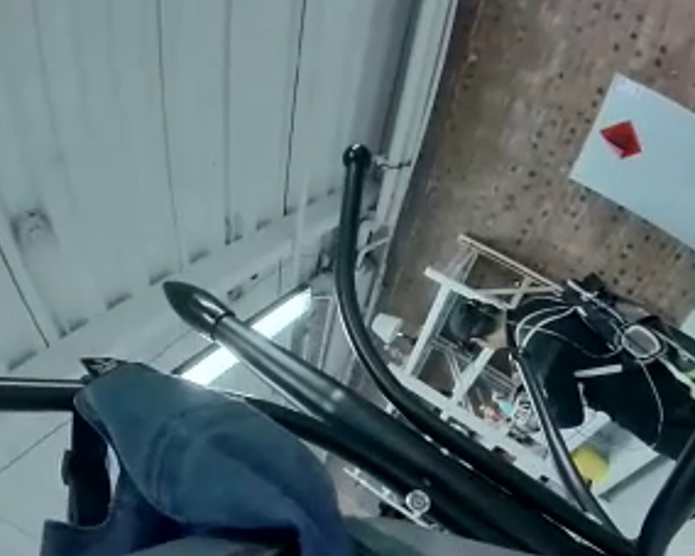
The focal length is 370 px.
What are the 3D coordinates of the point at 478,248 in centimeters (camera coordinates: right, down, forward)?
(89.7, -21.4, 250.9)

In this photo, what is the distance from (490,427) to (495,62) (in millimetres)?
2370

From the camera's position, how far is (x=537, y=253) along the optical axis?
237.4cm

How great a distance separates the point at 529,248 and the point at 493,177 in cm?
52.7

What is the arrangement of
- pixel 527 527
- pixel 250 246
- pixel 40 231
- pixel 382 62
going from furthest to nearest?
pixel 382 62 → pixel 250 246 → pixel 40 231 → pixel 527 527

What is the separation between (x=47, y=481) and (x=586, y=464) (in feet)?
10.750

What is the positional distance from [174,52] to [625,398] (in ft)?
6.307

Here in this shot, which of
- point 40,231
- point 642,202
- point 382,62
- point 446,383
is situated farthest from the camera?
point 446,383

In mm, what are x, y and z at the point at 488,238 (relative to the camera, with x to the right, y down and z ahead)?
(978, -287, 2537)

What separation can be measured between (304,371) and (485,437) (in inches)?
105.88

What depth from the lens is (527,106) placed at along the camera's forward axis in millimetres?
2052

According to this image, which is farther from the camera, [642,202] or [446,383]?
[446,383]

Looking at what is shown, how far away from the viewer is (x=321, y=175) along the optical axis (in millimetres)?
2359

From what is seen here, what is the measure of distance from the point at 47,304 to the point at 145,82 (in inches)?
34.30

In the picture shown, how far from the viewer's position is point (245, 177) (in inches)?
70.70

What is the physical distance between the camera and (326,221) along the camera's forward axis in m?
2.321

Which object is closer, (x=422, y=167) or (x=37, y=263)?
(x=37, y=263)

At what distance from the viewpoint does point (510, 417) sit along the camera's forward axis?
2.420 meters

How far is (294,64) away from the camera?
1.708 m

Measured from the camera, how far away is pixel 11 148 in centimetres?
83.6

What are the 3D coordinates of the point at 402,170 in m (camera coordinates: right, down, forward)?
(0.351, -0.691, 2.364)

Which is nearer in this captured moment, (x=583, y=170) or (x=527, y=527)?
(x=527, y=527)

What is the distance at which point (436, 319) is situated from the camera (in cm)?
229.1
